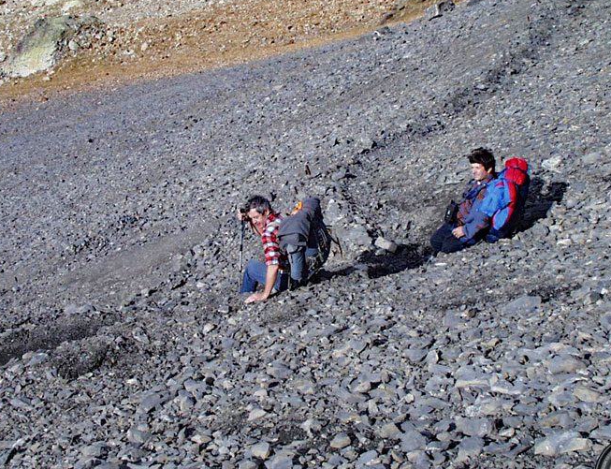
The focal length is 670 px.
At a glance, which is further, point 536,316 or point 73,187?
point 73,187

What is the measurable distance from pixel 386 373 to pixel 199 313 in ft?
11.3

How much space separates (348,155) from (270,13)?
65.2 ft

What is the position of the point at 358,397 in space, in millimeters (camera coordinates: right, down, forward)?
(469, 1430, 5839)

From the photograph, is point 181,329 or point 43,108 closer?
point 181,329

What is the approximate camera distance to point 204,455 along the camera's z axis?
17.9ft

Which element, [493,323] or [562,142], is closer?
[493,323]

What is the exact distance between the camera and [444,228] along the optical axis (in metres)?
9.10

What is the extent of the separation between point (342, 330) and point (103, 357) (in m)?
2.83

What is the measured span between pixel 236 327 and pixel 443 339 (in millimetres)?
2657

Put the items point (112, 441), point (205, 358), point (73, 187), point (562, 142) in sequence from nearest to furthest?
point (112, 441) < point (205, 358) < point (562, 142) < point (73, 187)

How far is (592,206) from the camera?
8.73 metres

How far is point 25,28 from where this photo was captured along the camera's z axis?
3445cm

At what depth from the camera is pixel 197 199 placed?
13215 mm

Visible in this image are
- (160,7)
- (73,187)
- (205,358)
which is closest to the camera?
(205,358)

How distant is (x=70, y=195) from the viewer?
15443 millimetres

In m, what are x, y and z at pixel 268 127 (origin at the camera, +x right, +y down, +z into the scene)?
(-0.92, -2.63, 16.48)

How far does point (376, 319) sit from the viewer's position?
24.1 ft

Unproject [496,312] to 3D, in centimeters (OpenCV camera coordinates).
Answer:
(199, 81, 686)

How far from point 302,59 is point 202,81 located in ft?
12.1

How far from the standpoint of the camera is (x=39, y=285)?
11.3 meters

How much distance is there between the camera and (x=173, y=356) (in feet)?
25.2

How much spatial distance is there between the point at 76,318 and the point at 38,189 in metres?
8.04
